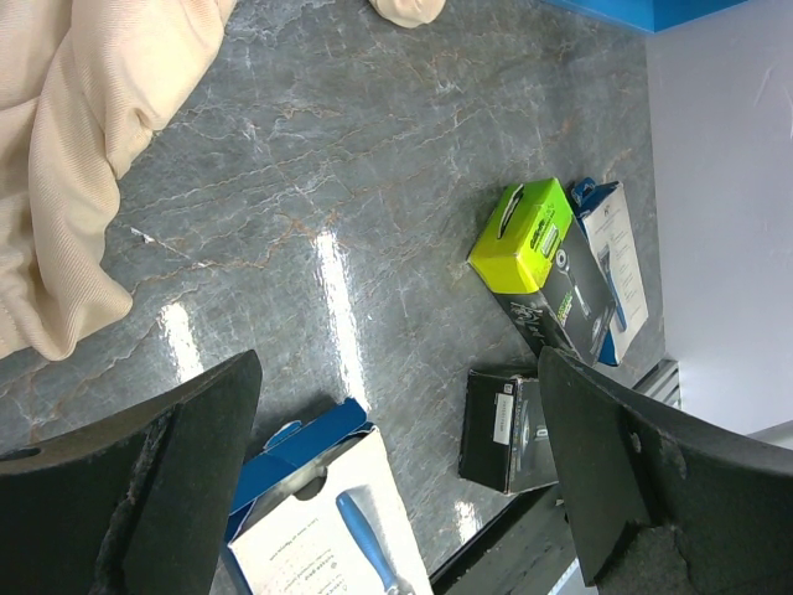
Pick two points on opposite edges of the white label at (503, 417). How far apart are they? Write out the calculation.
Actual size ≈ 4.0 cm
Edge pixels: (501, 443), (505, 394)
Apparent size = √((505 − 501)² + (443 − 394)²) = 49 px
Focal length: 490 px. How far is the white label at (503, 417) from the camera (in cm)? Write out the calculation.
Distance from the camera = focal length × actual size / apparent size = 490 × 4.0 / 49 = 40.0 cm
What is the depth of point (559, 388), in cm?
12.7
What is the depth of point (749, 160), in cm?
67.9
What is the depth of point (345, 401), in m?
0.323
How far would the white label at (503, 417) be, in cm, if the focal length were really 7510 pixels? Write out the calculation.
Distance from the camera = focal length × actual size / apparent size = 7510 × 4.0 / 49 = 613.1 cm
